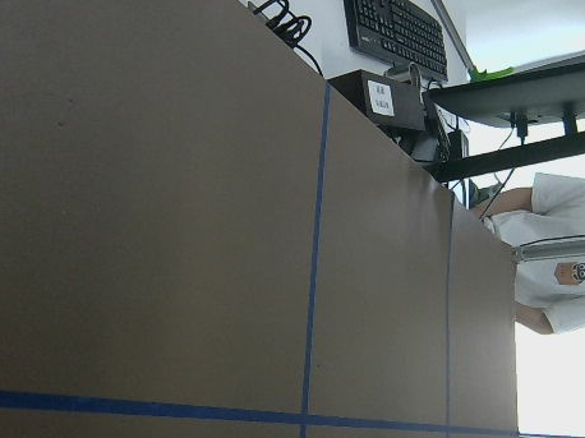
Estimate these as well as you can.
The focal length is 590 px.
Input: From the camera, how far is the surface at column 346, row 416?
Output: 67.3 cm
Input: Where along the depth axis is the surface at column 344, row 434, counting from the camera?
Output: 66.3 cm
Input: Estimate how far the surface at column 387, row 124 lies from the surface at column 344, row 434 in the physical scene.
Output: 50.4 cm
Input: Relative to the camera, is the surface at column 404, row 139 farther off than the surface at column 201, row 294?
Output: yes
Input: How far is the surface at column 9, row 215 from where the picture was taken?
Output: 37.8 cm
